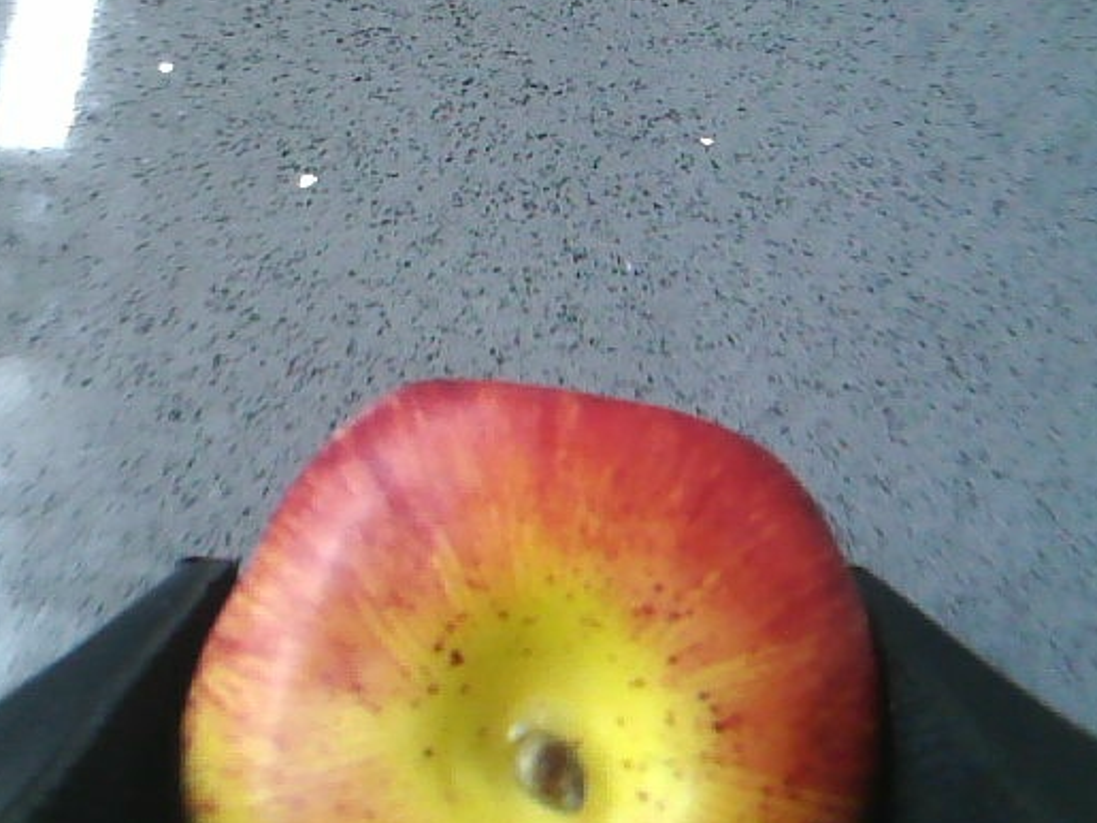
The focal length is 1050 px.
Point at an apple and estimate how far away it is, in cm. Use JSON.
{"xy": [539, 664], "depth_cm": 8.8}
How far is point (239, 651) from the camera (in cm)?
9.4
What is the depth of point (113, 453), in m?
0.296
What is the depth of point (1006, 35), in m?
0.396
